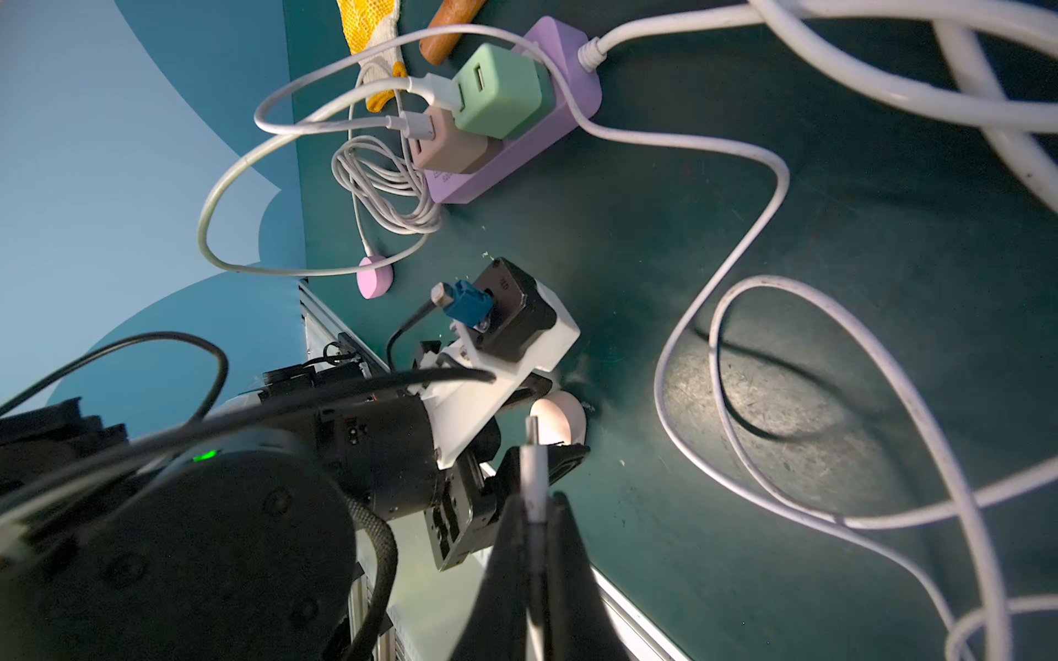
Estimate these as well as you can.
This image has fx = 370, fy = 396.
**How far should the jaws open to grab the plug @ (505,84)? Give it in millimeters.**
About 56 mm

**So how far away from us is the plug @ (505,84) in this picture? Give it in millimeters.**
About 192 mm

